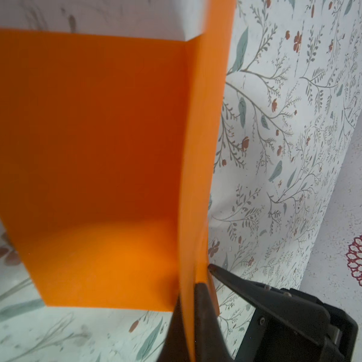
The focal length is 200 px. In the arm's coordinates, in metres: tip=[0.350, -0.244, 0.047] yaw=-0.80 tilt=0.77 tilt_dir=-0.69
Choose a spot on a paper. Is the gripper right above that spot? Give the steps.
Paper: at (79, 157)
Spot straight below the gripper: (140, 245)
Offset right in the picture ≈ -0.025 m
Offset up in the picture ≈ 0.059 m
Picture right, in the arm's axes = (cos(yaw), sin(yaw)) = (cos(-0.80), sin(-0.80)) = (0.697, -0.717)
Picture up, in the arm's axes = (-sin(yaw), cos(yaw)) = (0.717, 0.697)
Move = offset right * picture right + offset up * picture up = -0.025 * (0.697, -0.717) + 0.059 * (0.717, 0.697) = (0.025, 0.059) m
Target = tip + move = (0.350, -0.244) + (0.025, 0.059) = (0.375, -0.185) m
Distance to move = sqrt(0.025^2 + 0.059^2) = 0.064 m
Lined up (within 0.02 m)? 0.064 >= 0.02, so no
